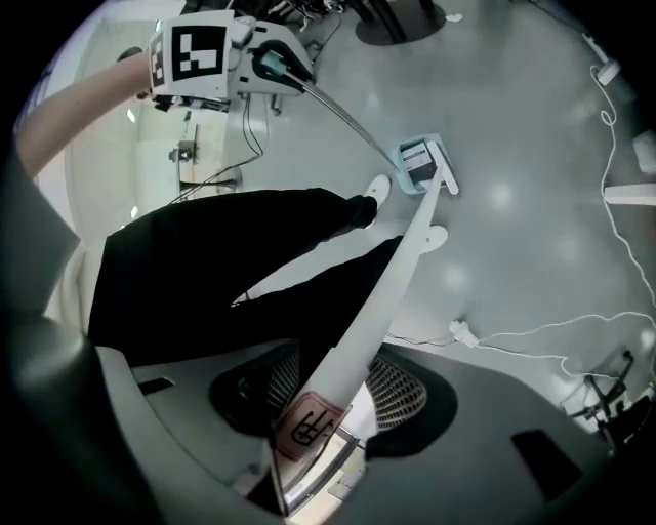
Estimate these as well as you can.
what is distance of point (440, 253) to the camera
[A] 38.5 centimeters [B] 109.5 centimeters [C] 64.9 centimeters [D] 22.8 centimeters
[C]
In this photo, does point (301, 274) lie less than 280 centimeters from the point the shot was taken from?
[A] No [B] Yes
[B]
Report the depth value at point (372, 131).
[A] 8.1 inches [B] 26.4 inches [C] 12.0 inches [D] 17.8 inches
[B]
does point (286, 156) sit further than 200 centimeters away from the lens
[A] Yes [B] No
[B]
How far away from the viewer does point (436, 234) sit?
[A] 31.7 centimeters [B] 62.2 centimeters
[B]
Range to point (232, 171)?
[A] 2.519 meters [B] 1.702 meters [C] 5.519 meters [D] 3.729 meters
[B]
